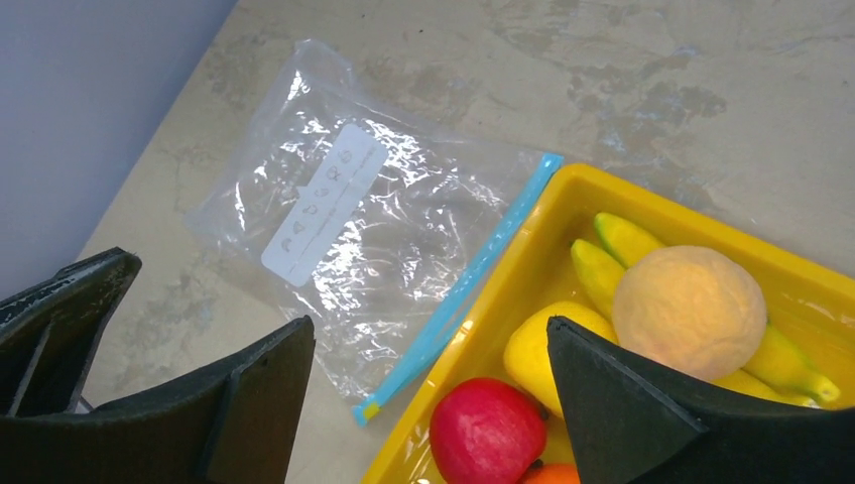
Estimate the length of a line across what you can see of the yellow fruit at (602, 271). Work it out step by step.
Real size ≈ 2.8 cm
Edges: (583, 286), (616, 262)
Size in pixels = √((616 - 583)² + (286 - 262)²) = 41 px
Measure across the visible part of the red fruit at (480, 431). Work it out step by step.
Real size ≈ 7.6 cm
Edges: (430, 431), (545, 431)
Size in pixels = 545 - 430 = 115 px
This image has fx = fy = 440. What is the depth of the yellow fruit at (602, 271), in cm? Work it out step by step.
Depth = focal length × real size / size in pixels = 440 × 2.8 / 41 = 30.0 cm
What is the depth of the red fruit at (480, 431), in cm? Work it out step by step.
Depth = focal length × real size / size in pixels = 440 × 7.6 / 115 = 29.1 cm
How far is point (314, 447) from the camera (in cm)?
38.0
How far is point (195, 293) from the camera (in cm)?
46.9
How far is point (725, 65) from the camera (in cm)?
35.9
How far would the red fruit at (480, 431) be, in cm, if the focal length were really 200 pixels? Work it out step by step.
Depth = focal length × real size / size in pixels = 200 × 7.6 / 115 = 13.2 cm
